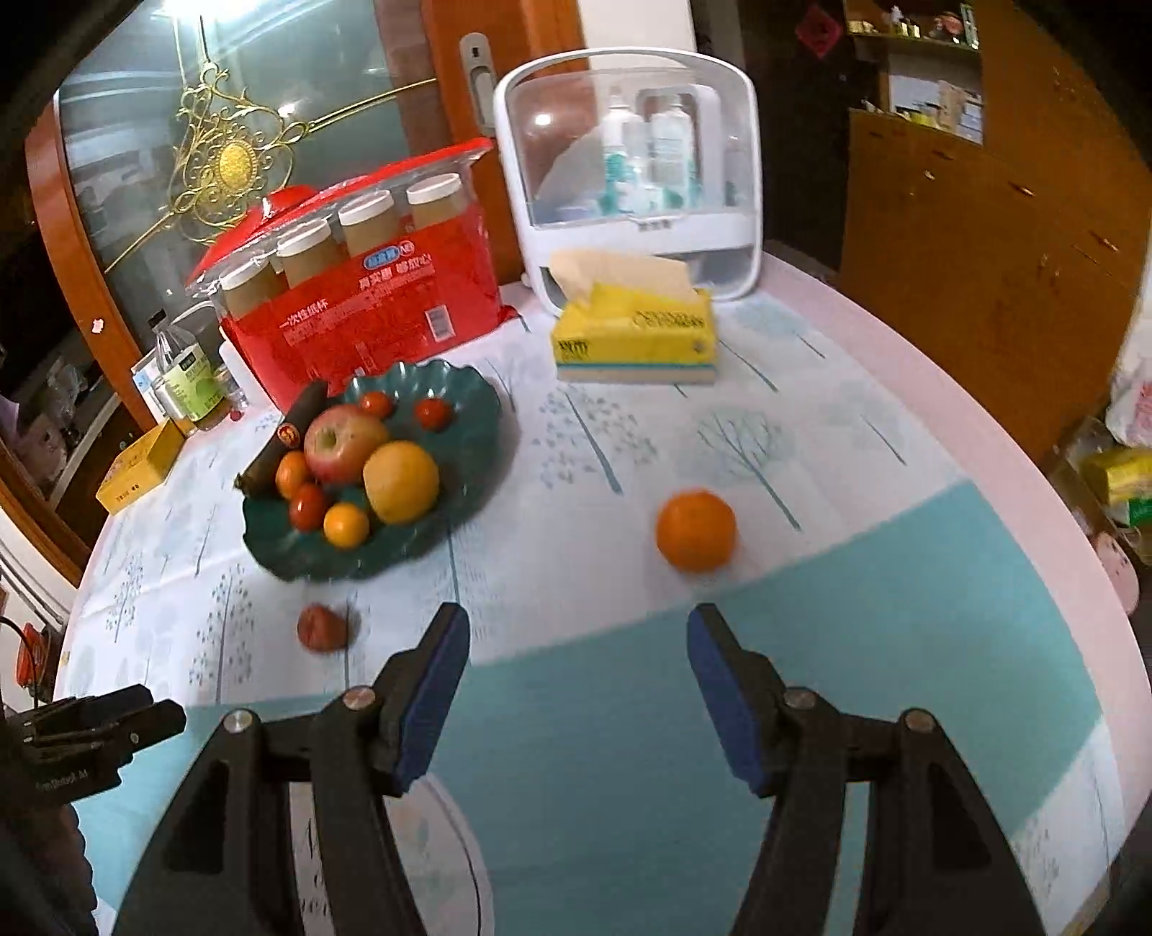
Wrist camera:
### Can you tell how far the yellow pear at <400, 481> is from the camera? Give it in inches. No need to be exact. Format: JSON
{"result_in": 10}

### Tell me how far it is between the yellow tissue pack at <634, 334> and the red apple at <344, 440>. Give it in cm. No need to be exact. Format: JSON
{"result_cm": 23}

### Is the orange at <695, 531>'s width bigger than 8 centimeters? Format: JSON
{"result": false}

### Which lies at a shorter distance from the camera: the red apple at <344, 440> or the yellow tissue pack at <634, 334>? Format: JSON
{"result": "red apple"}

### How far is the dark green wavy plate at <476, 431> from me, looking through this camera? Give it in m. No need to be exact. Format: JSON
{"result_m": 0.33}

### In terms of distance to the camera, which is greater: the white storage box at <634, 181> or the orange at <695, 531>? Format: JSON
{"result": "white storage box"}

